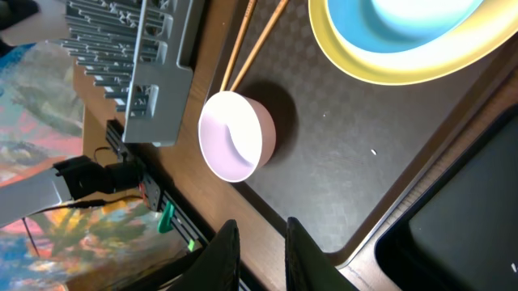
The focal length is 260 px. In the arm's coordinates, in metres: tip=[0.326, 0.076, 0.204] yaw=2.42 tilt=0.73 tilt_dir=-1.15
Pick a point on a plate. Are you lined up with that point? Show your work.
Plate: at (419, 65)
Spot straight below the gripper: (395, 154)
Offset right in the picture: about 0.015 m
Offset up in the picture: about 0.084 m
Picture right, in the arm's axes = (cos(yaw), sin(yaw)) = (cos(2.42), sin(2.42)) = (-0.751, 0.661)
Picture up, in the arm's axes = (-sin(yaw), cos(yaw)) = (-0.661, -0.751)
Move = offset right * picture right + offset up * picture up = 0.015 * (-0.751, 0.661) + 0.084 * (-0.661, -0.751) = (-0.067, -0.053) m
New position = tip + move = (0.326, 0.076) + (-0.067, -0.053) = (0.259, 0.023) m
Length of the move = sqrt((-0.067)^2 + (-0.053)^2) = 0.085 m
Lined up (within 0.02 m)? 0.085 >= 0.02, so no
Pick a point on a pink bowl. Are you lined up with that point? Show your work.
Pink bowl: at (236, 128)
Spot straight below the gripper: (395, 154)
Offset right in the picture: about -0.217 m
Offset up in the picture: about 0.014 m
Picture right, in the arm's axes = (cos(yaw), sin(yaw)) = (cos(2.42), sin(2.42)) = (-0.751, 0.661)
Picture up, in the arm's axes = (-sin(yaw), cos(yaw)) = (-0.661, -0.751)
Move = offset right * picture right + offset up * picture up = -0.217 * (-0.751, 0.661) + 0.014 * (-0.661, -0.751) = (0.154, -0.154) m
New position = tip + move = (0.326, 0.076) + (0.154, -0.154) = (0.480, -0.078) m
Length of the move = sqrt(0.154^2 + (-0.154)^2) = 0.218 m
Lined up (within 0.02 m)? 0.218 >= 0.02, so no
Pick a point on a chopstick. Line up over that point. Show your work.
Chopstick: at (267, 31)
Spot straight below the gripper: (395, 154)
Offset right in the picture: about -0.160 m
Offset up in the picture: about 0.142 m
Picture right, in the arm's axes = (cos(yaw), sin(yaw)) = (cos(2.42), sin(2.42)) = (-0.751, 0.661)
Picture up, in the arm's axes = (-sin(yaw), cos(yaw)) = (-0.661, -0.751)
Move = offset right * picture right + offset up * picture up = -0.160 * (-0.751, 0.661) + 0.142 * (-0.661, -0.751) = (0.026, -0.212) m
New position = tip + move = (0.326, 0.076) + (0.026, -0.212) = (0.352, -0.136) m
Length of the move = sqrt(0.026^2 + (-0.212)^2) = 0.214 m
Lined up before the move (within 0.02 m)? 0.214 >= 0.02, so no
